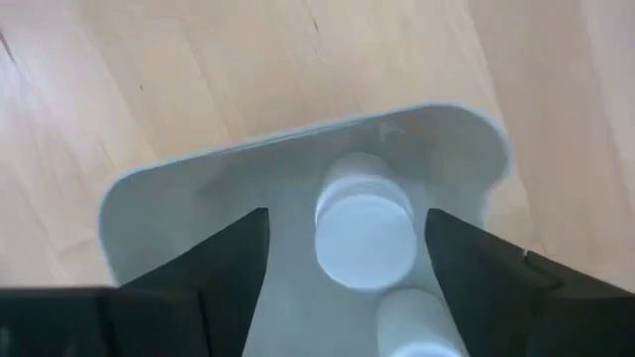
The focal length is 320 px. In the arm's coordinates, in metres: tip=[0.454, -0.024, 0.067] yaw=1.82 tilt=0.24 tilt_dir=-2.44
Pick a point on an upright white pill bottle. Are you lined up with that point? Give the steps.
Upright white pill bottle: at (364, 233)
Going straight down, the gripper lands at: (348, 233)
Offset right in the image ≈ 0.005 m
Offset up in the image ≈ 0.001 m
Image right, in the arm's axes = (cos(yaw), sin(yaw)) = (cos(1.82), sin(1.82)) = (-0.247, 0.969)
Image up, in the arm's axes = (-sin(yaw), cos(yaw)) = (-0.969, -0.247)
Move = offset right × image right + offset up × image up = 0.005 × (-0.247, 0.969) + 0.001 × (-0.969, -0.247) = (-0.002, 0.005) m
New position = tip + move = (0.454, -0.024) + (-0.002, 0.005) = (0.452, -0.019) m
Length of the move = √((-0.002)² + 0.005²) = 0.005 m
Lined up (within 0.02 m)? 0.005 < 0.02, so yes
